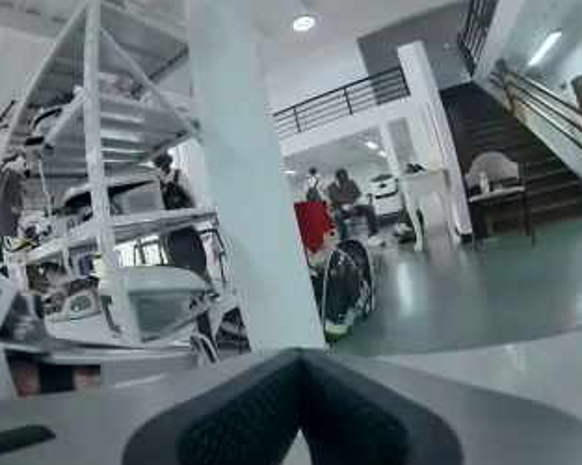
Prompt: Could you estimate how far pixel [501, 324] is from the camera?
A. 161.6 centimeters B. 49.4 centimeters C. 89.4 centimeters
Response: C

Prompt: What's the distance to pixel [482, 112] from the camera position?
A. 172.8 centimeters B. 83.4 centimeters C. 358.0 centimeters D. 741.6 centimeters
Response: C

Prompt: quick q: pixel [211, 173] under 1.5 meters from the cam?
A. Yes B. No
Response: A

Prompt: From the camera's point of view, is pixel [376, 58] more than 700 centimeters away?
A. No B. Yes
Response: A

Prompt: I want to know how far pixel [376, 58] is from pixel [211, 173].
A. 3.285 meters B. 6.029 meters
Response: B

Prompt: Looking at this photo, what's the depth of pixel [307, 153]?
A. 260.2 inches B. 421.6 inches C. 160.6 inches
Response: A

